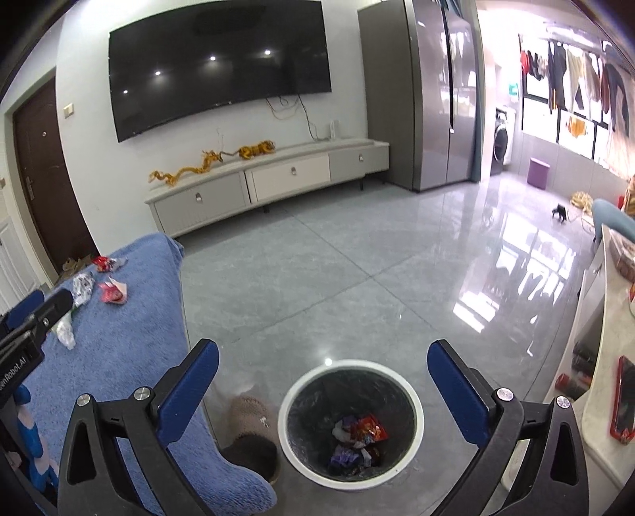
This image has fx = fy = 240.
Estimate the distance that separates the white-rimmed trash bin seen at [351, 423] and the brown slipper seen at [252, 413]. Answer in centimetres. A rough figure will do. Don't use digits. Twenty-six centimetres.
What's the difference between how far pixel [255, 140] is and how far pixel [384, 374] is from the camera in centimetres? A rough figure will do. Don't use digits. One hundred eleven centimetres.
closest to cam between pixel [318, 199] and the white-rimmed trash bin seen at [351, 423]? The white-rimmed trash bin seen at [351, 423].
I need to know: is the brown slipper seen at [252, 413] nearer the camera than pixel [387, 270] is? Yes.
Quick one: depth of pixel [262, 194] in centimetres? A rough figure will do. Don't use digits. One hundred fifty centimetres.
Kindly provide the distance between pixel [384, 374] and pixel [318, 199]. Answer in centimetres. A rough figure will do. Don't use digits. One hundred fifty-eight centimetres.
